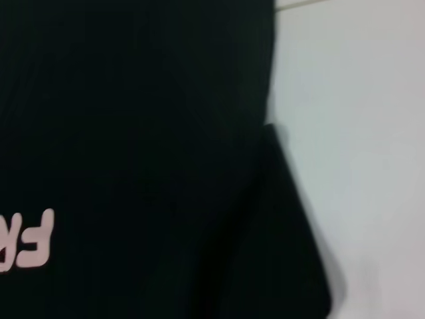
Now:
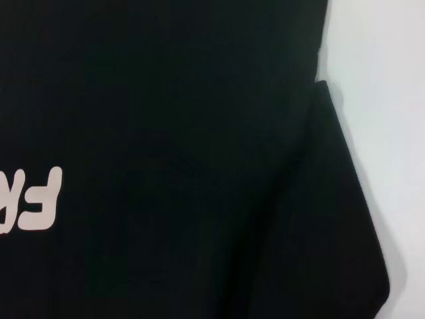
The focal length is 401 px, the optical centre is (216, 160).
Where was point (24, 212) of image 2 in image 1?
[21, 251]
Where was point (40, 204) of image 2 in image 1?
[36, 243]
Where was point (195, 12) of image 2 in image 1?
[165, 65]
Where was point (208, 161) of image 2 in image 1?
[180, 197]
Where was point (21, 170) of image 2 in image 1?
[18, 213]
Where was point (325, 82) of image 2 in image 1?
[272, 124]
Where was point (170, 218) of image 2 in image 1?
[149, 250]
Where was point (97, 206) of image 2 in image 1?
[85, 242]
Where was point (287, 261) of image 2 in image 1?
[249, 282]
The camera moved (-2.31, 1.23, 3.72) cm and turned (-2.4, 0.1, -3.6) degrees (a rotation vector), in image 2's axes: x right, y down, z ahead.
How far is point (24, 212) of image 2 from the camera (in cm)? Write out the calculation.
Same point in image 1: (21, 251)
Lens distortion: small
Without the rotation = (21, 251) rotated by (2.4, -0.1, 3.6) degrees = (17, 221)
Shift in y = 221 - 212 = 9 px, too small to triangulate
Depth by eye ≈ 30.2 cm
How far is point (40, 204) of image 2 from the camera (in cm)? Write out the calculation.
Same point in image 1: (36, 243)
Lens distortion: small
Without the rotation = (36, 243) rotated by (2.4, -0.1, 3.6) degrees = (32, 214)
Shift in y = 214 - 204 = 10 px
Pixels from centre = 214 - 160 = 54 px
Depth = (focal length × move down - pixels from centre × move ahead) / shift = (401 × 1.23 - 54 × 3.72) / 10 = (493.23 - 200.88) / 10 = 292.35 / 10 = 29.2 cm
